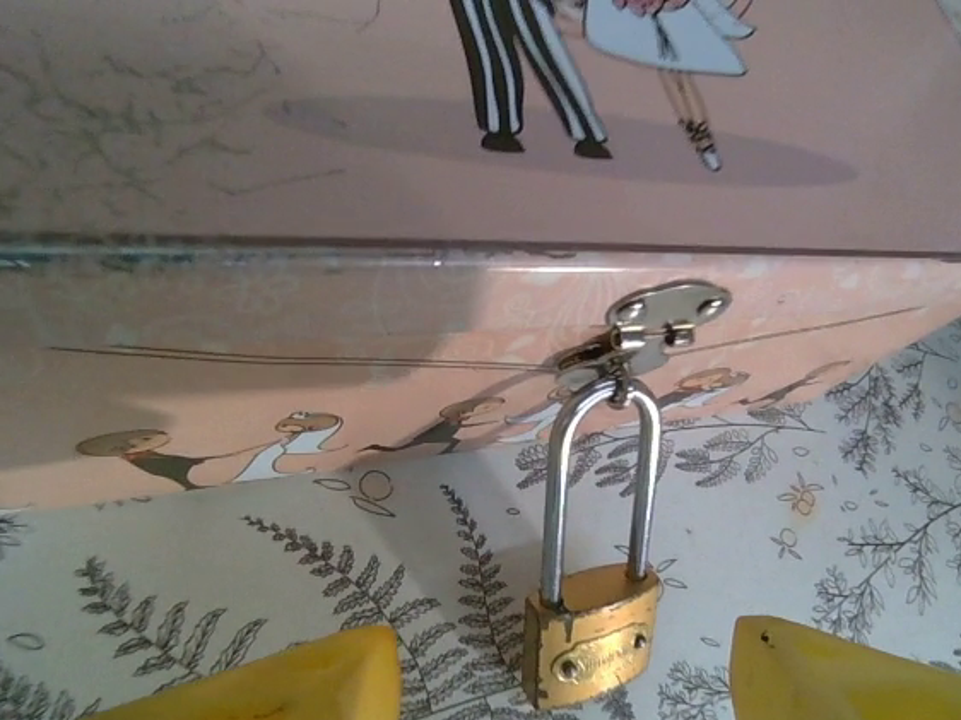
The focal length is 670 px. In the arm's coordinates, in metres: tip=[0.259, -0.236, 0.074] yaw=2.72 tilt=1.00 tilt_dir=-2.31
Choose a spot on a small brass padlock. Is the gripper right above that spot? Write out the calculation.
Small brass padlock: pixel (594, 637)
Where the gripper would land: (447, 689)
Error right in the picture: about 0.025 m
Error up in the picture: about 0.009 m
Picture right, in the arm's axes = (cos(yaw), sin(yaw)) = (cos(2.72), sin(2.72)) = (-0.912, 0.409)
Picture up, in the arm's axes = (-sin(yaw), cos(yaw)) = (-0.409, -0.912)
Move = error right * picture right + error up * picture up = 0.025 * (-0.912, 0.409) + 0.009 * (-0.409, -0.912) = (-0.026, 0.002) m
Goal = tip + move = (0.259, -0.236) + (-0.026, 0.002) = (0.233, -0.234) m
Length of the move = sqrt((-0.026)^2 + 0.002^2) = 0.026 m
Lined up (within 0.02 m)? 0.026 >= 0.02, so no
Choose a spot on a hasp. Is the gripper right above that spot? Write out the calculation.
Hasp: pixel (664, 315)
Where the gripper would land: (447, 689)
Error right in the picture: about 0.011 m
Error up in the picture: about 0.051 m
Picture right, in the arm's axes = (cos(yaw), sin(yaw)) = (cos(2.72), sin(2.72)) = (-0.912, 0.409)
Picture up, in the arm's axes = (-sin(yaw), cos(yaw)) = (-0.409, -0.912)
Move = error right * picture right + error up * picture up = 0.011 * (-0.912, 0.409) + 0.051 * (-0.409, -0.912) = (-0.031, -0.042) m
Goal = tip + move = (0.259, -0.236) + (-0.031, -0.042) = (0.228, -0.278) m
Length of the move = sqrt((-0.031)^2 + (-0.042)^2) = 0.052 m
Lined up (within 0.02 m)? 0.052 >= 0.02, so no
